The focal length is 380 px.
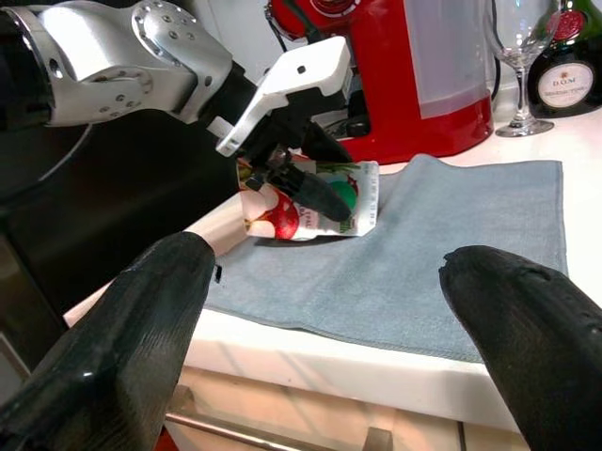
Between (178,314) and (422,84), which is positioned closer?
(178,314)

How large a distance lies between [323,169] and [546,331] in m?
0.266

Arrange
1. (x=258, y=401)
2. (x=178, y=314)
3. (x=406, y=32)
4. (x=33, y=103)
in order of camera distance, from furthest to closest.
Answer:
1. (x=406, y=32)
2. (x=258, y=401)
3. (x=33, y=103)
4. (x=178, y=314)

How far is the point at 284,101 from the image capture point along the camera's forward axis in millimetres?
248

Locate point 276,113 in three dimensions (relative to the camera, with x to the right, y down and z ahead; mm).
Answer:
(-16, -73, 259)

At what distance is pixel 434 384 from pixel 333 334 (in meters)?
0.062

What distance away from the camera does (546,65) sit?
1.573 feet

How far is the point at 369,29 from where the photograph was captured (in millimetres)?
452

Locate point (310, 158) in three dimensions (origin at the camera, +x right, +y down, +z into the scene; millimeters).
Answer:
(10, -53, 321)

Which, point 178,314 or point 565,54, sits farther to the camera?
point 565,54

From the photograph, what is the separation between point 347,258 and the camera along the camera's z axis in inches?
11.70

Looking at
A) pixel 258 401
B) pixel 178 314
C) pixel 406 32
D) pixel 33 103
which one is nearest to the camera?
pixel 178 314

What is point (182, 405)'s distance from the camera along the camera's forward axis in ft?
1.095

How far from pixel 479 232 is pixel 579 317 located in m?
0.235

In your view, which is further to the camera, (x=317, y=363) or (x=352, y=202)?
(x=352, y=202)

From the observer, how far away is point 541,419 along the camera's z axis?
0.069 meters

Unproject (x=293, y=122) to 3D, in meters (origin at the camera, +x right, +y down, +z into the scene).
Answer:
(-0.003, -0.068, 0.262)

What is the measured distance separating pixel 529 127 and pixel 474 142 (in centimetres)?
7.3

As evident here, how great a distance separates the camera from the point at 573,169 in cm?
33.9

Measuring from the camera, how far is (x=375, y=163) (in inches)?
12.82

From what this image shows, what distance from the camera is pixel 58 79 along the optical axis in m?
0.205

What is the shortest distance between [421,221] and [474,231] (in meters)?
0.047

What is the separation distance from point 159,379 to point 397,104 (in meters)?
0.469
